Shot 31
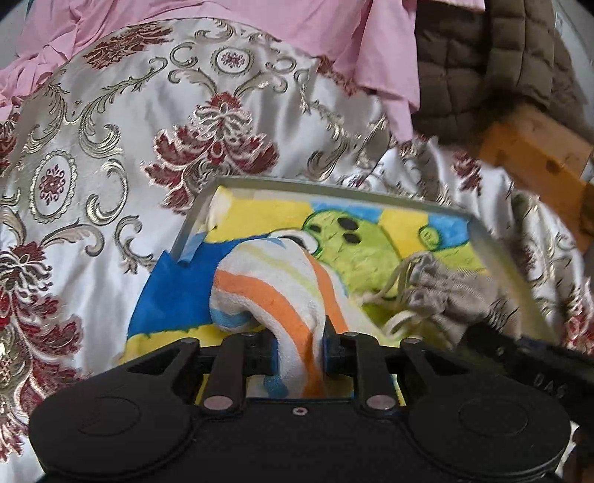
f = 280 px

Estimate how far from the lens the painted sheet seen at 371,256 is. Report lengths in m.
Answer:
0.292 meters.
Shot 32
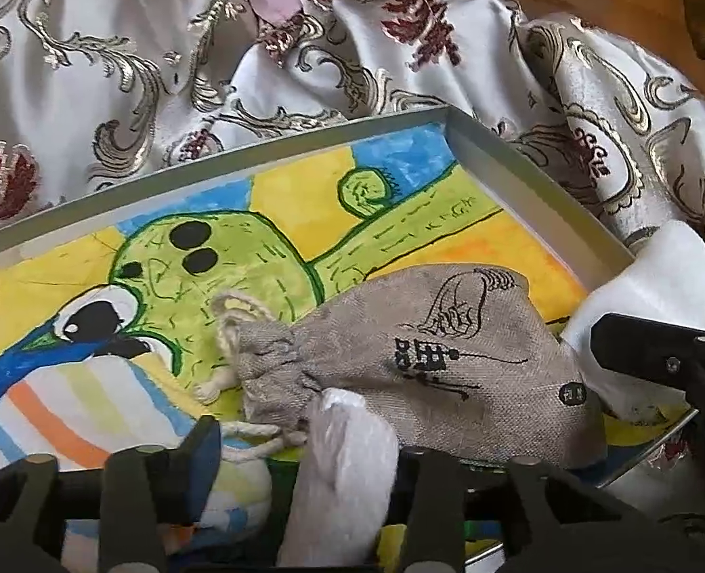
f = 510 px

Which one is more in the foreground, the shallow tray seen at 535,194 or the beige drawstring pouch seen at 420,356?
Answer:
The beige drawstring pouch.
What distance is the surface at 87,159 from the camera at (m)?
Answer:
0.307 meters.
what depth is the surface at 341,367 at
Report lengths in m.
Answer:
0.177 meters.
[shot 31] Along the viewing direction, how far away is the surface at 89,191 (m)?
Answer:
0.233 meters.
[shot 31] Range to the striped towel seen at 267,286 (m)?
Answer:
0.128 meters.
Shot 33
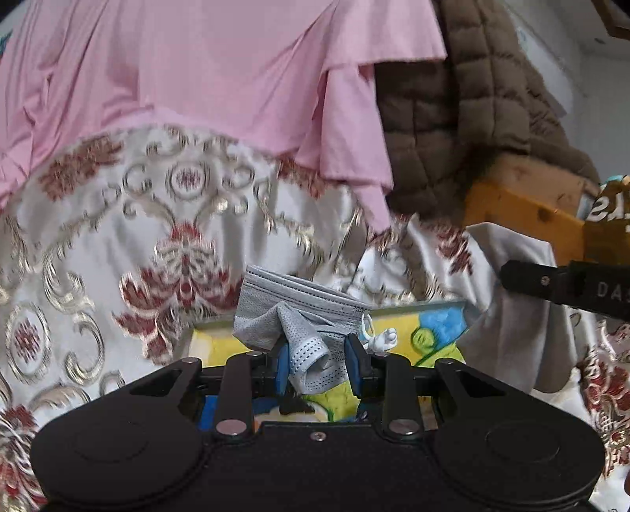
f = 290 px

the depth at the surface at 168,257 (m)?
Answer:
0.315 meters.
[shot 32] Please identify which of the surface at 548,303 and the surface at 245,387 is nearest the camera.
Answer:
The surface at 245,387.
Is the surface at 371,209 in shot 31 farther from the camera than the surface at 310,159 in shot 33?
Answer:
No.
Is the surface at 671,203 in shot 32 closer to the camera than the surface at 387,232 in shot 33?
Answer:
Yes.
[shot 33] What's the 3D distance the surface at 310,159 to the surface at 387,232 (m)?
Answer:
0.229 meters.
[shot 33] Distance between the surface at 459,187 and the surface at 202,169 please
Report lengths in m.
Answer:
0.476 meters.
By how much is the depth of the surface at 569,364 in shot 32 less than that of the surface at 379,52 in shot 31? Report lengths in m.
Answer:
0.246 meters.
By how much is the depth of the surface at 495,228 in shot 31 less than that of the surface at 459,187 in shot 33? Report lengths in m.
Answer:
0.188 meters.
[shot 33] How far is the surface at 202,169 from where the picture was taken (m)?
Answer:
0.386 meters.
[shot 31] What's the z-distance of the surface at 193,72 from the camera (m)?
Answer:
0.301 meters.
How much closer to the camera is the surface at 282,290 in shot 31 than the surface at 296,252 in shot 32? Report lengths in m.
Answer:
0.156 meters.
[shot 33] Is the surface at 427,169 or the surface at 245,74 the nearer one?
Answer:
The surface at 427,169.
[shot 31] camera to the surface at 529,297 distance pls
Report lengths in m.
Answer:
0.234 meters.
